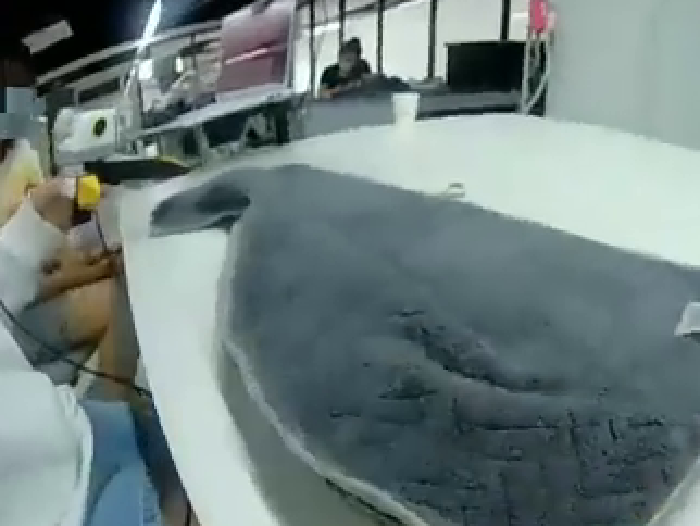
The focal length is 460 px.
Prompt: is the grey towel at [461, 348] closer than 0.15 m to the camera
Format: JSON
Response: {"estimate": false}

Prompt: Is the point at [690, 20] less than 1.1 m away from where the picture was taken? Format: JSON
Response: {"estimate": false}

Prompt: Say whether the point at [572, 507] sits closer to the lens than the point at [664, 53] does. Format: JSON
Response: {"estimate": true}

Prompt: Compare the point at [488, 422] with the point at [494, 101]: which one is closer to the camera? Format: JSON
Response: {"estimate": "point at [488, 422]"}

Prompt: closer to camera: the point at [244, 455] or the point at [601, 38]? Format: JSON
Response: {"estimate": "point at [244, 455]"}

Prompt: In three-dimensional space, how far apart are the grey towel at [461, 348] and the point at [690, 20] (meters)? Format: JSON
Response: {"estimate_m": 3.001}

